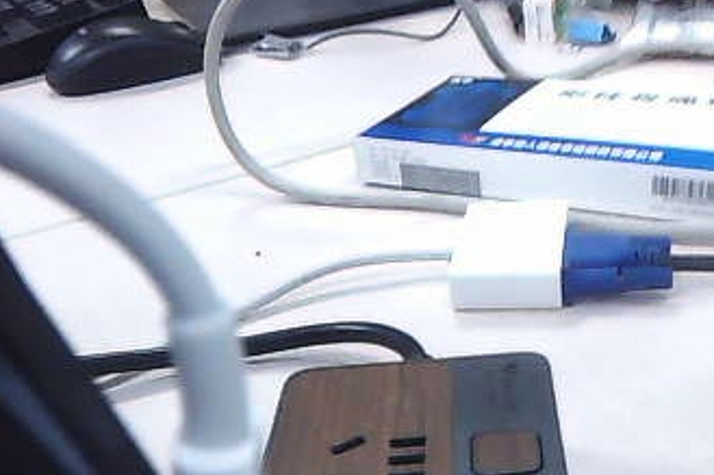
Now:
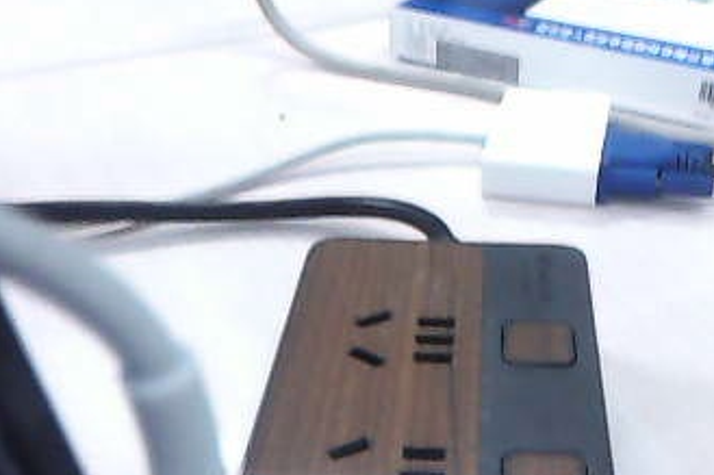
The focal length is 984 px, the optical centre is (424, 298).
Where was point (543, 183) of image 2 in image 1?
[509, 291]
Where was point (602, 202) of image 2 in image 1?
[569, 304]
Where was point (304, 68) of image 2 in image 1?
[276, 203]
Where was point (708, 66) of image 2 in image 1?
[656, 161]
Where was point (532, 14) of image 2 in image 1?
[487, 128]
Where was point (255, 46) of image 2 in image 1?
[228, 187]
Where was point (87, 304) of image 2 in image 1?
moved
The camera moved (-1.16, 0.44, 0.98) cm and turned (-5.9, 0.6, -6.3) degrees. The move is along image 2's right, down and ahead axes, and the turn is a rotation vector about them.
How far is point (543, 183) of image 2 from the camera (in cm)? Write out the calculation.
In image 1: (509, 291)
Lens distortion: small
Without the rotation = (509, 291) rotated by (5.9, -0.6, 6.3) degrees = (505, 198)
Disparity in x = 505 - 543 = -38 px
Pixels from centre = 505 - 424 = 81 px
Depth = (focal length × move right - pixels from centre × move ahead) / disparity = (984 × (-1.16) - 81 × 0.98) / (-38) = (-1141.44 - 79.38) / (-38) = -1220.82 / (-38) = 32.1 cm
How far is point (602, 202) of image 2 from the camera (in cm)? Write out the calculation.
In image 1: (569, 304)
Lens distortion: small
Without the rotation = (569, 304) rotated by (5.9, -0.6, 6.3) degrees = (563, 218)
Disparity in x = 563 - 602 = -39 px
Pixels from centre = 563 - 424 = 139 px
Depth = (focal length × move right - pixels from centre × move ahead) / disparity = (984 × (-1.16) - 139 × 0.98) / (-39) = (-1141.44 - 136.22) / (-39) = -1277.66 / (-39) = 32.8 cm
